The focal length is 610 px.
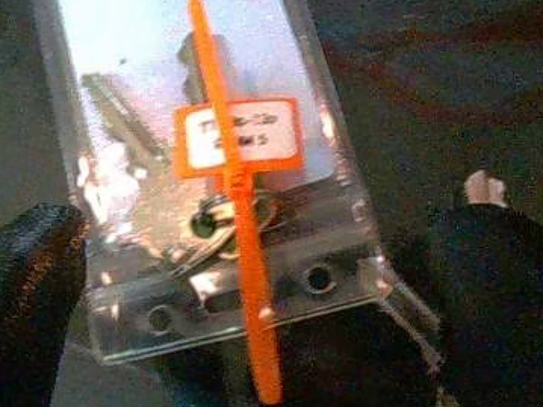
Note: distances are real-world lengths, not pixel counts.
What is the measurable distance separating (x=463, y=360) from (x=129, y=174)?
0.073 meters

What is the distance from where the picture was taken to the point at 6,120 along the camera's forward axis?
0.451ft

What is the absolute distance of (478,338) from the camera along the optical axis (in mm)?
86

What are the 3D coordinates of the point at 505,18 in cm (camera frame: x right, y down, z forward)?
(4.7, -3.8, 12.7)

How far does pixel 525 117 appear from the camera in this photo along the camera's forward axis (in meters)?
0.123

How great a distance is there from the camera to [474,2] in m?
0.129

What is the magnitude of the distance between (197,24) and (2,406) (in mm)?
88

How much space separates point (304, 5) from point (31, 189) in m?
0.074

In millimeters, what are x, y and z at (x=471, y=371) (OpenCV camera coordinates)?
(27, 23, 89)

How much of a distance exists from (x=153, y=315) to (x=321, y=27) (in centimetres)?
7.0

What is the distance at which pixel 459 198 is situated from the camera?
0.400 feet

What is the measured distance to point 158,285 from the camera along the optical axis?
0.122 metres

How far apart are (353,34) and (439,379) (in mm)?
70

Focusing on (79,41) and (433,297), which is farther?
(79,41)

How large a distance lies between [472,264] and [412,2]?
67 millimetres

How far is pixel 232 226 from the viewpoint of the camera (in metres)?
0.119

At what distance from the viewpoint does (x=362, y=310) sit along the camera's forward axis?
0.386 feet

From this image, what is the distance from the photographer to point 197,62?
0.420 feet

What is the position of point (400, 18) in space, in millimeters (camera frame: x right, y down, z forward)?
(27, -39, 131)
